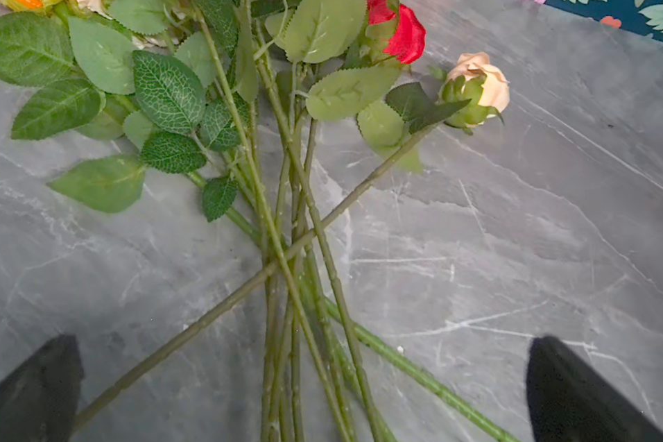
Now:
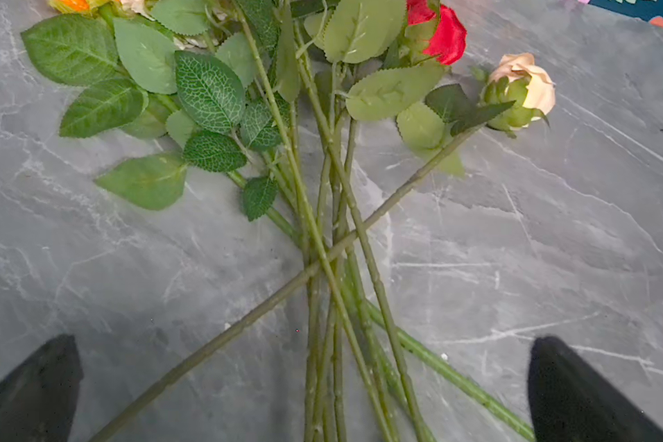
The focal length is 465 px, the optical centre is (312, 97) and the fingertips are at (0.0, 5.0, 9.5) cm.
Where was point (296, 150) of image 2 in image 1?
[256, 150]
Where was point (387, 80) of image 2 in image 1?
[346, 80]
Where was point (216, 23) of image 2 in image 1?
[175, 23]
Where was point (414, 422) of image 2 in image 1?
[369, 414]
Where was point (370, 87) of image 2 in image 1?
[329, 87]
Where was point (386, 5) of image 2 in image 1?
[347, 5]
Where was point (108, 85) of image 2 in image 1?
[63, 85]
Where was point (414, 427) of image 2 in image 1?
[369, 418]
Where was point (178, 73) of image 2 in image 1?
[136, 73]
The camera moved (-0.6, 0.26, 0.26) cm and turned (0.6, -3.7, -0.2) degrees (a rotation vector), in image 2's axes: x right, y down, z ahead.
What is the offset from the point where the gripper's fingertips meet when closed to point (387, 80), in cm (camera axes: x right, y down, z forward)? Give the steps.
Same point in image 1: (346, 80)
Lens distortion: small
With the camera's turn undone = (346, 80) rotated by (-0.6, 3.7, 0.2) degrees = (376, 85)
Disparity in x = 376 - 387 = -11 px
Pixels from centre = 376 - 312 = 64 px
Depth = (focal length * move right - pixels from centre * move ahead) / disparity = (465 * (-0.6) - 64 * 0.26) / (-11) = (-279 - 16.64) / (-11) = -295.64 / (-11) = 26.9 cm
Right of the camera = (x - centre x) * depth / focal length = (387 - 312) * 26.9 / 465 = 4.3 cm
Down from the camera = (y - centre y) * depth / focal length = (80 - 97) * 26.9 / 465 = -1.0 cm
From the fingertips = (right, down, depth) - fingertips = (4.3, -1.0, 26.9) - (0.0, 5.0, 9.5) = (4.3, -6.0, 17.4) cm
Between the fingers? no
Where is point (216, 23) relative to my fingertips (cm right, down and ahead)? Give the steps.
Same point in image 1: (175, 23)
Lens distortion: small
With the camera's turn undone = (175, 23) rotated by (-0.6, 3.7, 0.2) degrees = (208, 29)
Disparity in x = 208 - 216 = -8 px, too small to triangulate
Estimated depth ~ 28.4 cm
Right of the camera ~ -5.9 cm
Down from the camera ~ -4.2 cm
From the fingertips = (right, down, depth) - fingertips = (-5.9, -4.2, 28.4) - (0.0, 5.0, 9.5) = (-5.9, -9.2, 18.9) cm
Between the fingers? no
